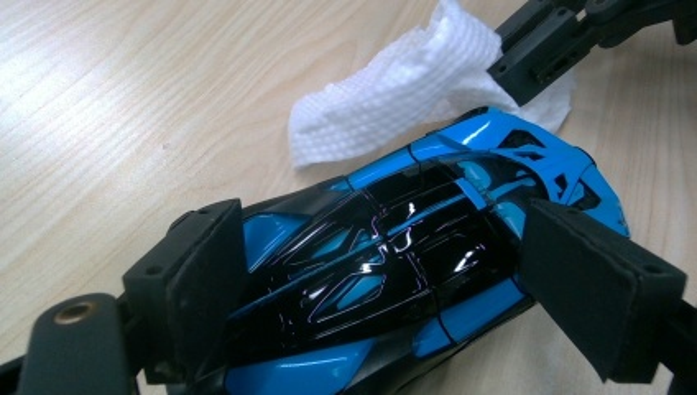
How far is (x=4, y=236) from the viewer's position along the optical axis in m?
0.14

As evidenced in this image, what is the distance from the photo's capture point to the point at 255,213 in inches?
4.22

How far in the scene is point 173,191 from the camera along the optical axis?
5.75 inches

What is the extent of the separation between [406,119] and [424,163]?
0.094 ft

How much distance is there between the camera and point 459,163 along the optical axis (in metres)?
0.12

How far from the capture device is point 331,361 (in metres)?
0.09

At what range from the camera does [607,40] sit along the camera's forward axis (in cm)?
13.2

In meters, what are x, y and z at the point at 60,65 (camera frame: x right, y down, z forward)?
(-0.156, -0.072, 0.191)

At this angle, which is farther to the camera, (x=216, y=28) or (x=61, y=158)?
(x=216, y=28)

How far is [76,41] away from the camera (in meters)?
0.20

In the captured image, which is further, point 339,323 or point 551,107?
point 551,107

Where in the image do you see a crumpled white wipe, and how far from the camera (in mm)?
[387, 99], 133 mm

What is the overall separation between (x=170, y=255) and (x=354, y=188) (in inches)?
2.40

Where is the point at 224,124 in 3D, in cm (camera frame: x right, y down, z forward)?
(-5.8, -3.4, 16.6)

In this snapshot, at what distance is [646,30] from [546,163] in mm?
152

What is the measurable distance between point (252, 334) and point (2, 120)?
0.592 ft

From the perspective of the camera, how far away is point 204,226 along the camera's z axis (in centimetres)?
7.6

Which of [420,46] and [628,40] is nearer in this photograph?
[420,46]
